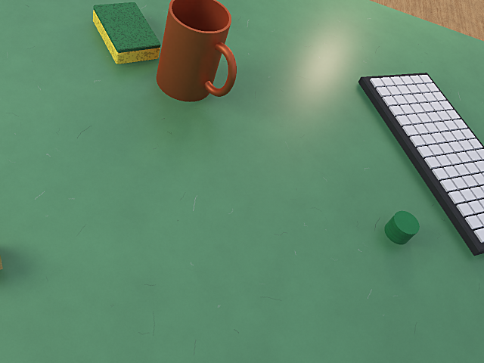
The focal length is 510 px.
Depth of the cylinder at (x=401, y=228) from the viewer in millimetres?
584 mm
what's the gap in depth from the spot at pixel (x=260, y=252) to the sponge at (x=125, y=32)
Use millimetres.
116 mm
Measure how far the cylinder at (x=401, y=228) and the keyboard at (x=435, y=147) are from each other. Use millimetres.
173 mm
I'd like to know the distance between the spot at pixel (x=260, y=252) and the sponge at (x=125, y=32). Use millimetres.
336 mm
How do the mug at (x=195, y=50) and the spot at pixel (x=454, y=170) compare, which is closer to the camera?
The mug at (x=195, y=50)
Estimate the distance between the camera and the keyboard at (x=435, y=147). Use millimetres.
699 mm
